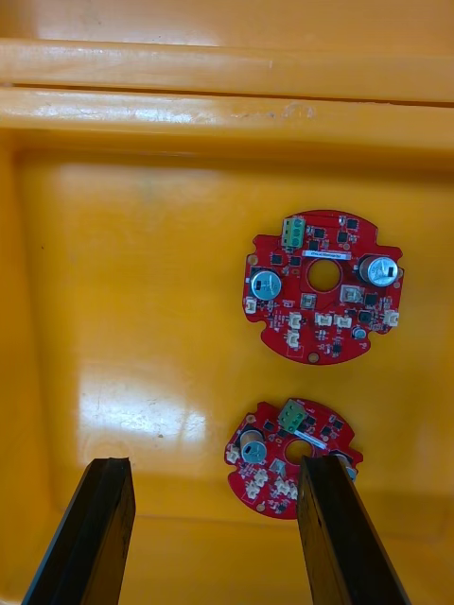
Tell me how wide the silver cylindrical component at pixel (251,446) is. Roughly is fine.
approximately 16 millimetres
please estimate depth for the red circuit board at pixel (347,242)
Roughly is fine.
approximately 212 millimetres
